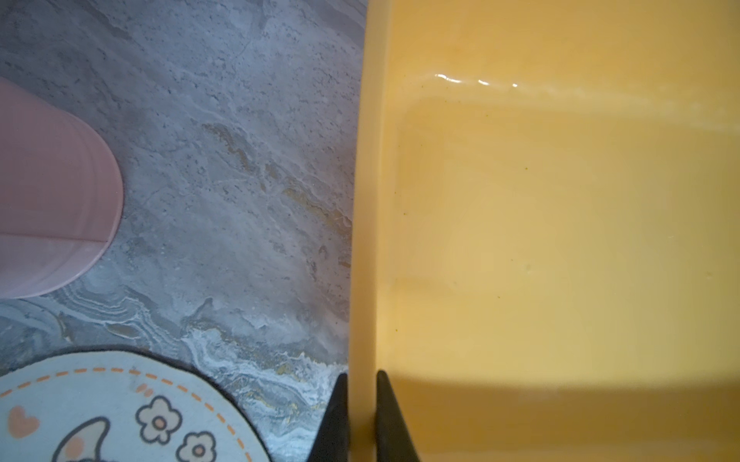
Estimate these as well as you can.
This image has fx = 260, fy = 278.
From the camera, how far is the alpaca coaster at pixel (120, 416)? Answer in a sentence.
The alpaca coaster at pixel (120, 416) has a depth from the camera of 12.6 cm.
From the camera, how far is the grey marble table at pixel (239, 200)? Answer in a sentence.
The grey marble table at pixel (239, 200) has a depth from the camera of 14.2 cm.
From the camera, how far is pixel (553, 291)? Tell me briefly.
Pixel (553, 291) has a depth from the camera of 14.4 cm.
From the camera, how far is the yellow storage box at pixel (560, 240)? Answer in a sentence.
The yellow storage box at pixel (560, 240) has a depth from the camera of 14.6 cm.
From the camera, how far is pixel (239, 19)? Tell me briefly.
Pixel (239, 19) has a depth from the camera of 14.9 cm.
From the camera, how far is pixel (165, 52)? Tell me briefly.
Pixel (165, 52) has a depth from the camera of 14.2 cm.
